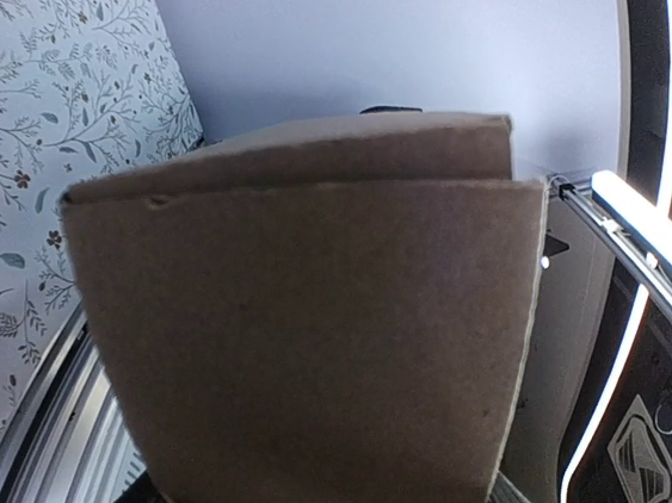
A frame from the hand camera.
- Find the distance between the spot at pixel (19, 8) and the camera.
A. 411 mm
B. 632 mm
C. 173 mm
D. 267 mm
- D
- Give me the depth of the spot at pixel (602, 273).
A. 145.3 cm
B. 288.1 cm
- B
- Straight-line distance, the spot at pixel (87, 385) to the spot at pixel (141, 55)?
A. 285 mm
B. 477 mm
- B
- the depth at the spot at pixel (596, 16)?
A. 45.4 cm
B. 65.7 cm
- B
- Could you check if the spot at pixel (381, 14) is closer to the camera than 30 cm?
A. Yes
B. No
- B
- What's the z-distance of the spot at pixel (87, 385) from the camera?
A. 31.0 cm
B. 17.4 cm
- A
